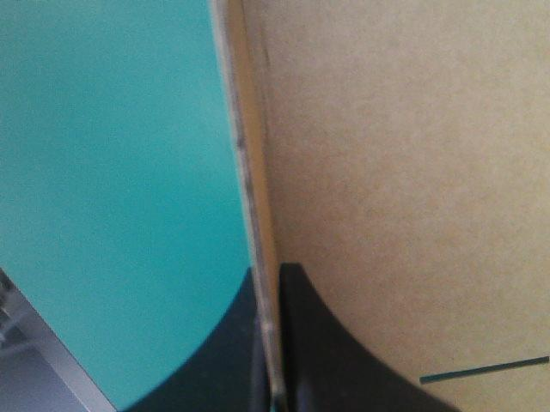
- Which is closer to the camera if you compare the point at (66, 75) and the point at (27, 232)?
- the point at (66, 75)
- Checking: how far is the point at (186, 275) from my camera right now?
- 35.4 cm
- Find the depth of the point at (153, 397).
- 6.2 cm
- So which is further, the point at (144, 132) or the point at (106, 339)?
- the point at (106, 339)
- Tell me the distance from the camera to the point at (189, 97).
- 30.2 cm
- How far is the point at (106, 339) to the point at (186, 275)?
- 15.5 cm
